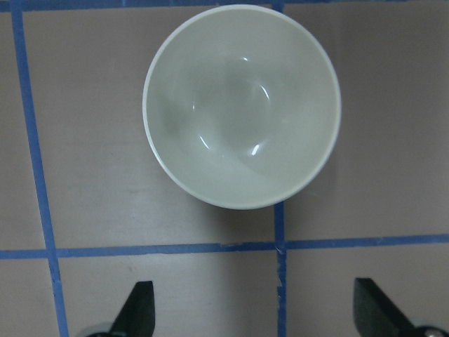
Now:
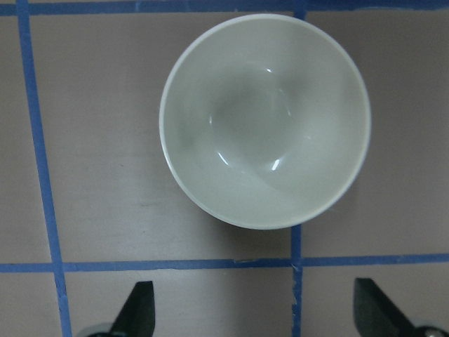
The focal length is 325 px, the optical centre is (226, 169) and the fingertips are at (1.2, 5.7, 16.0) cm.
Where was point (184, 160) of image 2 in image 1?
[169, 147]
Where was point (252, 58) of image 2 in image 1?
[231, 48]
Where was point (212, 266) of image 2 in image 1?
[200, 250]
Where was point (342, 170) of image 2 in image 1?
[314, 150]
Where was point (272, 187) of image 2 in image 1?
[253, 170]
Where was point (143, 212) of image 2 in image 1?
[132, 198]
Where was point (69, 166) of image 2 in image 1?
[61, 155]
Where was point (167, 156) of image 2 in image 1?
[151, 143]
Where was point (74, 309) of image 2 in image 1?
[68, 294]
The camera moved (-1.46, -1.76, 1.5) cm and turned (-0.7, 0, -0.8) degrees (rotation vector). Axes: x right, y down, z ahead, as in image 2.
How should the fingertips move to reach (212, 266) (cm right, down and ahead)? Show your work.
Same point in image 1: (200, 250)
Lens distortion: small
Without the rotation = (200, 250) rotated by (0.7, 0, 0.8) degrees = (199, 245)
Shift in y = 245 - 266 = -21 px
Pixels from centre = 245 - 169 = 76 px
Depth = (focal length · move down - pixels from centre · move ahead) / shift = (325 · (-1.76) - 76 · 1.5) / (-21) = (-572 - 114) / (-21) = -686 / (-21) = 32.7 cm
Right of the camera = (x - centre x) · depth / focal length = (212 - 226) · 32.7 / 325 = -1.4 cm
Down from the camera = (y - centre y) · depth / focal length = (266 - 169) · 32.7 / 325 = 9.8 cm
Offset = (right, down, depth) - fingertips = (-1.4, 9.8, 32.7) - (1.2, 5.7, 16.0) = (-2.6, 4.1, 16.7) cm
Between the fingers? no
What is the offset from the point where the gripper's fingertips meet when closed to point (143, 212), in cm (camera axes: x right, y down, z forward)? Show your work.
Same point in image 1: (132, 198)
Lens distortion: small
Without the rotation = (132, 198) rotated by (0.7, 0, 0.8) degrees = (132, 193)
Shift in y = 193 - 212 = -19 px
Pixels from centre = 193 - 169 = 24 px
Depth = (focal length · move down - pixels from centre · move ahead) / shift = (325 · (-1.76) - 24 · 1.5) / (-19) = (-572 - 36) / (-19) = -608 / (-19) = 32.0 cm
Right of the camera = (x - centre x) · depth / focal length = (143 - 226) · 32.0 / 325 = -8.2 cm
Down from the camera = (y - centre y) · depth / focal length = (212 - 169) · 32.0 / 325 = 4.2 cm
Offset = (right, down, depth) - fingertips = (-8.2, 4.2, 32.0) - (1.2, 5.7, 16.0) = (-9.4, -1.5, 16.0) cm
Between the fingers? no
